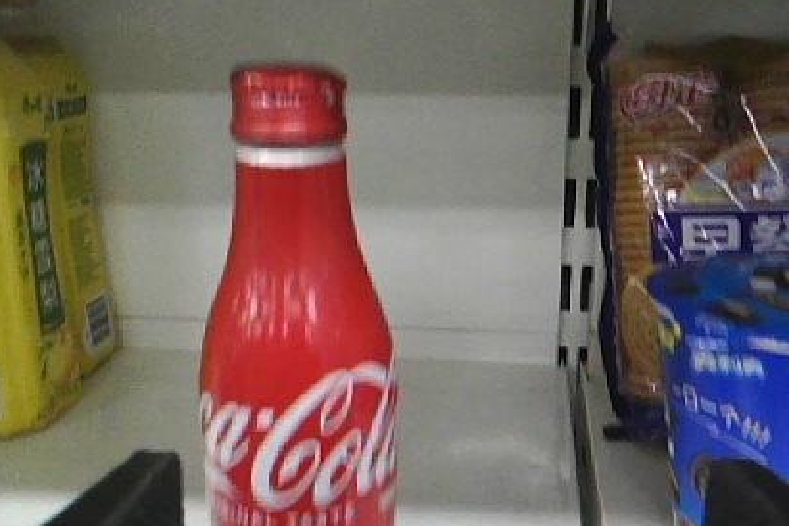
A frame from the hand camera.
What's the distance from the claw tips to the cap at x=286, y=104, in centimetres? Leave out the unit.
12.8
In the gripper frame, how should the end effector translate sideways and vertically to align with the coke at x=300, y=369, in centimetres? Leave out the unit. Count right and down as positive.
[-3.5, 2.9]
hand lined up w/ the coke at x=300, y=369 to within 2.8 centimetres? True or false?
false
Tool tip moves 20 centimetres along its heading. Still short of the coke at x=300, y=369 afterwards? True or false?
false
